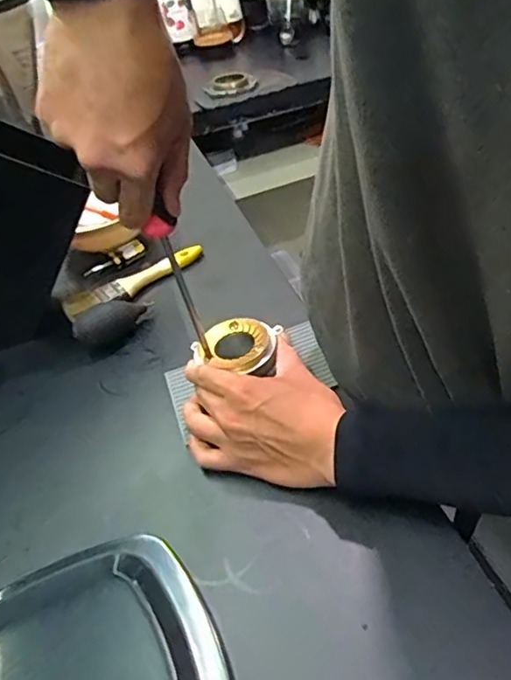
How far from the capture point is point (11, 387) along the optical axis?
24.29 inches

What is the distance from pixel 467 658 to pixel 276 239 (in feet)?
5.831

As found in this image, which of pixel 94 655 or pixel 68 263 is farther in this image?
pixel 68 263

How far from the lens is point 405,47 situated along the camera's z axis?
205 mm

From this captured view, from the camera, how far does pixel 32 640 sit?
393 millimetres

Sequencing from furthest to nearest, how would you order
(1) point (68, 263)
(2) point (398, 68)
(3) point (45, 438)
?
1. (1) point (68, 263)
2. (3) point (45, 438)
3. (2) point (398, 68)

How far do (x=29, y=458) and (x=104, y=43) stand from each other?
35.9cm

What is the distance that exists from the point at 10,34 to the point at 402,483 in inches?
44.00

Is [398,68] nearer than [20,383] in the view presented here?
Yes

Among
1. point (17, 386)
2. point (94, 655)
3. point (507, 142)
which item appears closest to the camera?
point (507, 142)

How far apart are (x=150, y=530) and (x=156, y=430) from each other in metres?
0.101

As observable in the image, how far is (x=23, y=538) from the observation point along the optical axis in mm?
463

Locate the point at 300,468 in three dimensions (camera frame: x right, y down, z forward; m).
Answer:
(0.037, 0.097, 0.419)

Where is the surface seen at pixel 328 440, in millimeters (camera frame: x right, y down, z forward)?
(56, 74, 401)

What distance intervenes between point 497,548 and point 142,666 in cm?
41.4

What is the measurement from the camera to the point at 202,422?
46.9 cm

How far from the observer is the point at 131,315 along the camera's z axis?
2.094ft

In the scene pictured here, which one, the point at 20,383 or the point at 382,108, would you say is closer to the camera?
the point at 382,108

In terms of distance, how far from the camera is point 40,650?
0.388 m

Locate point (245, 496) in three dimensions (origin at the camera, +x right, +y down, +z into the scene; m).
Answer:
(-0.004, 0.122, 0.442)

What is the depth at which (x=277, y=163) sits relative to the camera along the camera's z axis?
141.1 cm

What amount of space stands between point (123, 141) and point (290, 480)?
0.860 feet

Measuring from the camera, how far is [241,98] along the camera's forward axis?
3.903 feet
